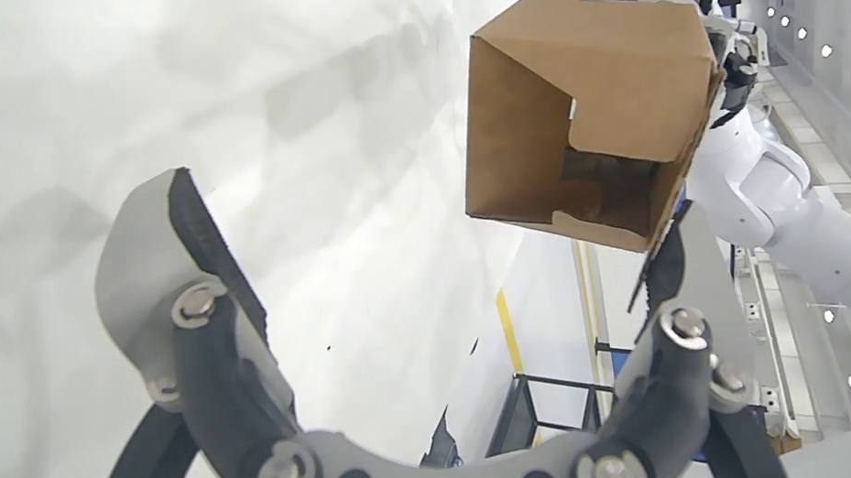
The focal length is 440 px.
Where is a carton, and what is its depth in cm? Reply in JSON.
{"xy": [588, 85], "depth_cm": 14.1}
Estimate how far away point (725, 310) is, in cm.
9.2
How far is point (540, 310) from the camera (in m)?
2.649
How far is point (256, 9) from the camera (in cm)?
21.6
